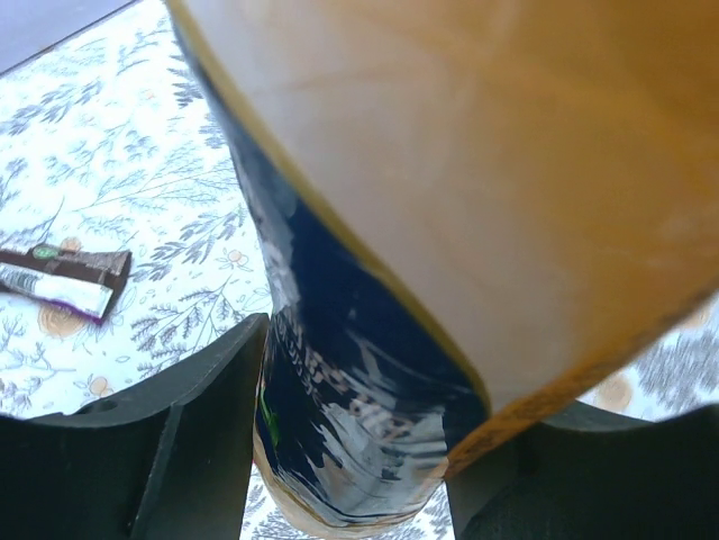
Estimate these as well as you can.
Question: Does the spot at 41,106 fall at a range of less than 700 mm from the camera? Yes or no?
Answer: Yes

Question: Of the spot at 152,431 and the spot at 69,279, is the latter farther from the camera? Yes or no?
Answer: Yes

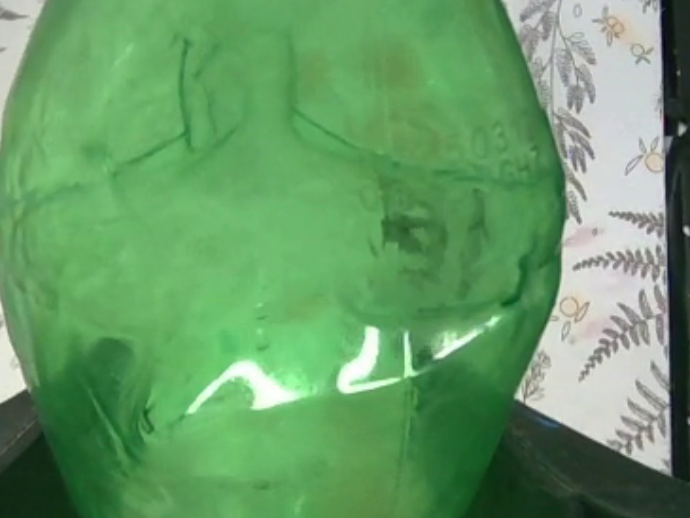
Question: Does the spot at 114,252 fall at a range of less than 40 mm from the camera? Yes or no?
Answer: No

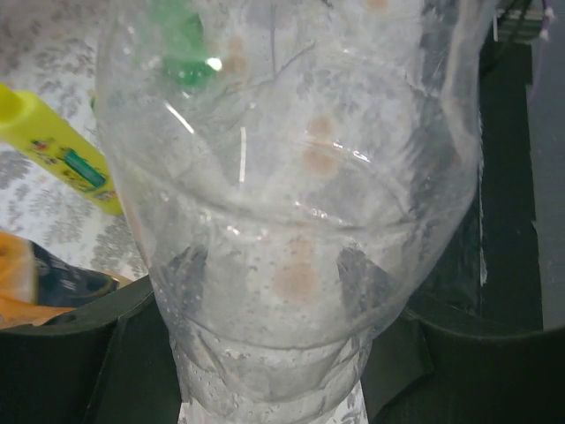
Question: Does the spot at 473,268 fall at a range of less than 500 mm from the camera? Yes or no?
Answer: Yes

